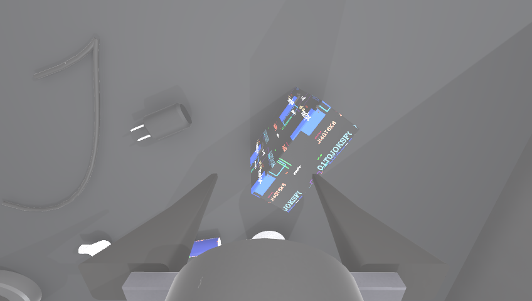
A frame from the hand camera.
<question>Is the point at 508,158 on the left or right of the gripper as seen in the photo?</question>
<answer>right</answer>
<question>is it lined up with the box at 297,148 within 1 centimetre or not
Write 1 for yes and 0 for no.</question>
<answer>0</answer>
<question>Relative to the gripper, how far over to the left or right is the bulb? Round it. Say it as you would aloud.</question>
<answer>twenty-three centimetres to the left</answer>
